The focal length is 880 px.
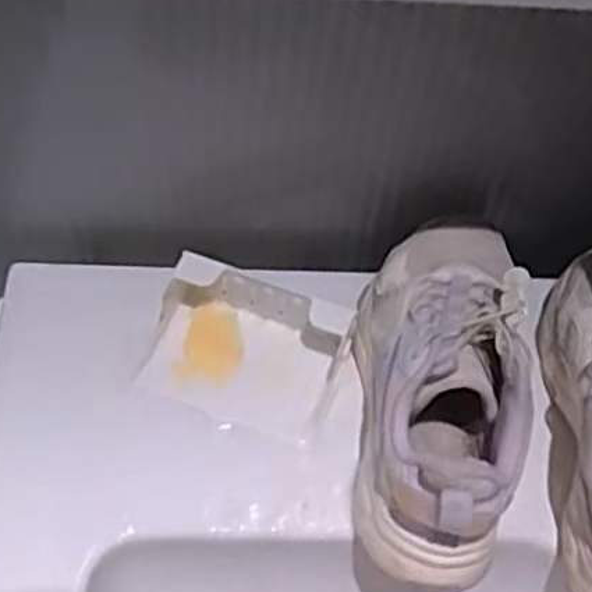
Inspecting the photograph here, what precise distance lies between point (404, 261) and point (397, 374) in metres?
0.099

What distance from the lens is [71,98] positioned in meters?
0.540

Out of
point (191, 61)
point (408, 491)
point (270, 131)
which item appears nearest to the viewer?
point (408, 491)

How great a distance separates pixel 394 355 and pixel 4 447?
24.1cm

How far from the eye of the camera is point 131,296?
605mm

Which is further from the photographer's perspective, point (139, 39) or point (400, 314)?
point (400, 314)

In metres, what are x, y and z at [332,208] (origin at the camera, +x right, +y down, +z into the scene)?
(0.026, -0.064, 0.643)

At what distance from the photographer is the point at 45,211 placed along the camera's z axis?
2.131 feet

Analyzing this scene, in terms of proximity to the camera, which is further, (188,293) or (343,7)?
(188,293)

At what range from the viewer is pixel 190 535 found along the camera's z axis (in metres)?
0.524

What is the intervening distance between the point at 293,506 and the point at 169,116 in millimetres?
257

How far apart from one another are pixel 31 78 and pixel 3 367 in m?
0.183

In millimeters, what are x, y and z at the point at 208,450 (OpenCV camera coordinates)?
(-54, 96, 550)

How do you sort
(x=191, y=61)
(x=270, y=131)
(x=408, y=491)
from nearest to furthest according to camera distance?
(x=408, y=491), (x=191, y=61), (x=270, y=131)

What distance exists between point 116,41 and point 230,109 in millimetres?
96

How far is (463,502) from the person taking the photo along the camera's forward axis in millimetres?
445

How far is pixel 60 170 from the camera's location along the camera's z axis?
2.002 feet

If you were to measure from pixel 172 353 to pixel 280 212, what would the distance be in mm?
139

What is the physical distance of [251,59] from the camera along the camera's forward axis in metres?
0.517

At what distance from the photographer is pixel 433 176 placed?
0.614m

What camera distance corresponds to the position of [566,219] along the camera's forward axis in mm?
622

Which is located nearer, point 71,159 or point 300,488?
point 300,488

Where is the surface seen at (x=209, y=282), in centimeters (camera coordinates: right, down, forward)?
(-5.7, -0.9, 58.4)
